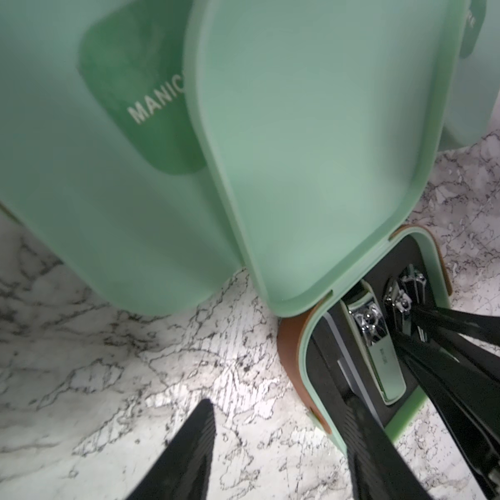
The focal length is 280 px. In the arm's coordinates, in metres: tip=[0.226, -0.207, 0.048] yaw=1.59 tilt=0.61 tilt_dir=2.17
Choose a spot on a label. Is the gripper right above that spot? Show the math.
Label: at (131, 47)
Where the gripper would land: (231, 361)
Offset right in the picture ~ -0.036 m
Offset up in the picture ~ 0.103 m
Picture right, in the arm's axes = (cos(yaw), sin(yaw)) = (cos(1.59), sin(1.59)) = (-0.019, 1.000)
Picture up, in the arm's axes = (-sin(yaw), cos(yaw)) = (-1.000, -0.019)
Move = offset right * picture right + offset up * picture up = -0.036 * (-0.019, 1.000) + 0.103 * (-1.000, -0.019) = (-0.102, -0.038) m
New position = tip + move = (0.226, -0.207) + (-0.102, -0.038) = (0.124, -0.245) m
Distance to move = sqrt((-0.102)**2 + (-0.038)**2) = 0.109 m
Lined up (within 0.02 m)? 0.109 >= 0.02, so no
